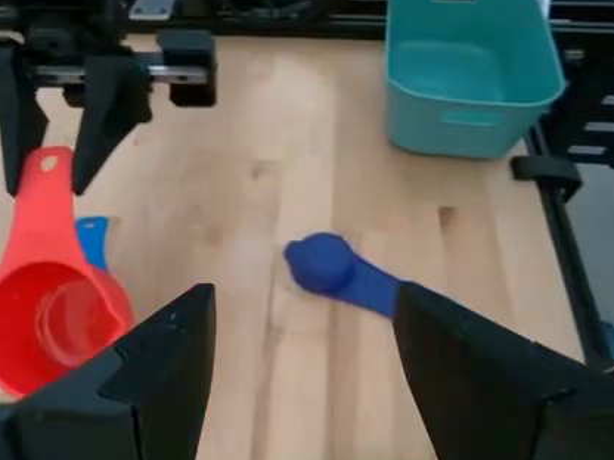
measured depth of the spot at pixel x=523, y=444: 65 mm
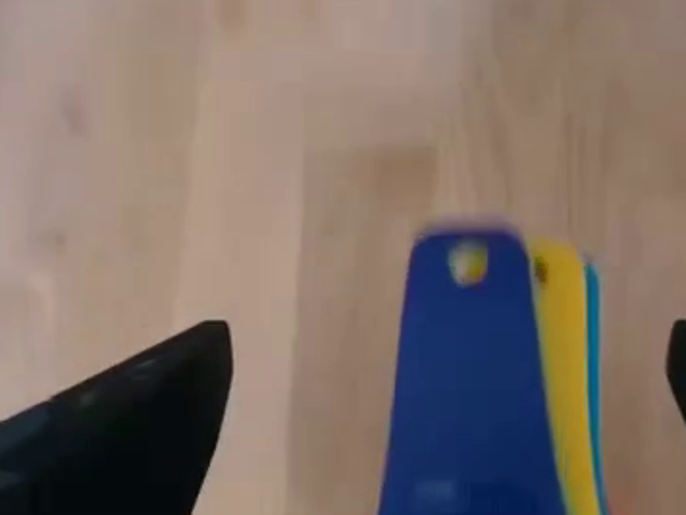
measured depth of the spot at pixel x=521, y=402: 133 mm
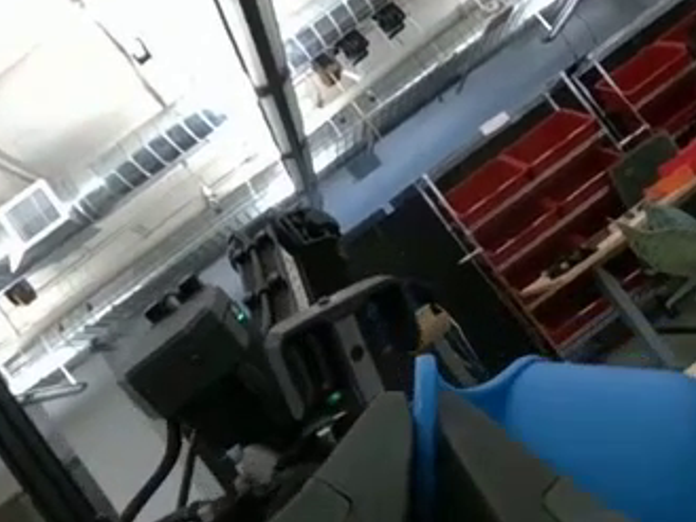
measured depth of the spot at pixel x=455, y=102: 4874 mm
